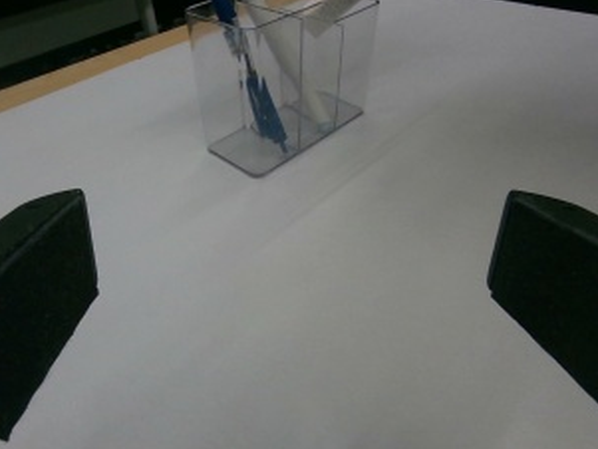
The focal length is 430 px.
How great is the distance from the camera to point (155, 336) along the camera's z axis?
0.211 metres

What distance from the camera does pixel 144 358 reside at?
202 millimetres

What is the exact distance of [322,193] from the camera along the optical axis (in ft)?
0.961

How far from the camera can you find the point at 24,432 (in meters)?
0.175

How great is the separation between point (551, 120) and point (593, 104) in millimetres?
48

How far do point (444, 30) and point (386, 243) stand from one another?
0.352 meters

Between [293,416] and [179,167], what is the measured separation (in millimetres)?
199

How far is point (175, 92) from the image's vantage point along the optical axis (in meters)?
0.400

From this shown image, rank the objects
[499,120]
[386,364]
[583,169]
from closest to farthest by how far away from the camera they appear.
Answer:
[386,364] < [583,169] < [499,120]

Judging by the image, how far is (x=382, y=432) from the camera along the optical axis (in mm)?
181

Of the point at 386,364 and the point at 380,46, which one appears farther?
the point at 380,46

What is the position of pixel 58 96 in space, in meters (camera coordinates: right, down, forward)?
(-0.232, -0.124, 0.396)

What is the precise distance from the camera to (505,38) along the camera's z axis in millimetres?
482

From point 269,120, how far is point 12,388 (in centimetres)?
24.4

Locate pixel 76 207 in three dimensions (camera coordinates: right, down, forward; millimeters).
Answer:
(-44, -3, 81)

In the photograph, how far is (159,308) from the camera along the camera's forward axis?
22.3 cm

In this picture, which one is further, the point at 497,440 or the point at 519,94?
the point at 519,94
